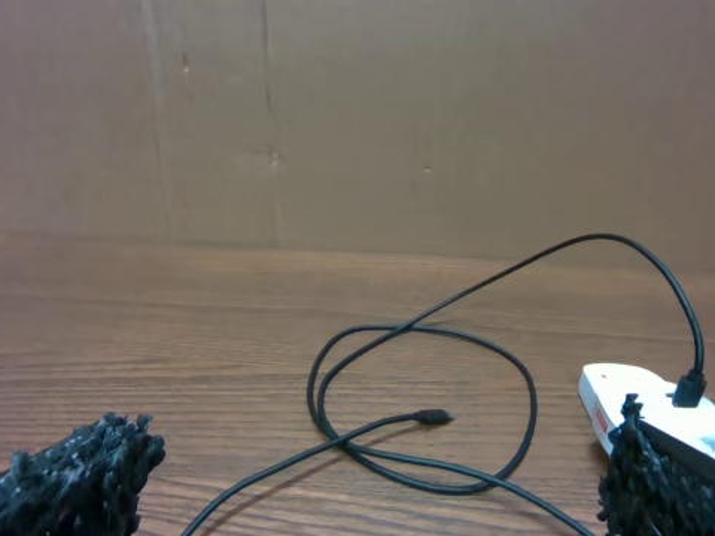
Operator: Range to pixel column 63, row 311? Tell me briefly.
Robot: Approximately 50.6 centimeters.
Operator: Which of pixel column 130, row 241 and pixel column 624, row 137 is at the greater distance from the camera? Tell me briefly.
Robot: Pixel column 130, row 241, by depth.
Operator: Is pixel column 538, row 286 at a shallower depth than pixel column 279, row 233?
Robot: Yep.
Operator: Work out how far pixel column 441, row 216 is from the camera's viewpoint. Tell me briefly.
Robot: It's roughly 61.4 centimeters from the lens.
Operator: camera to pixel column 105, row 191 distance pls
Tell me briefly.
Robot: 66.0 centimeters from the camera.
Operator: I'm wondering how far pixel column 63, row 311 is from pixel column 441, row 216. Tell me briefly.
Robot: Just about 43.6 centimeters.
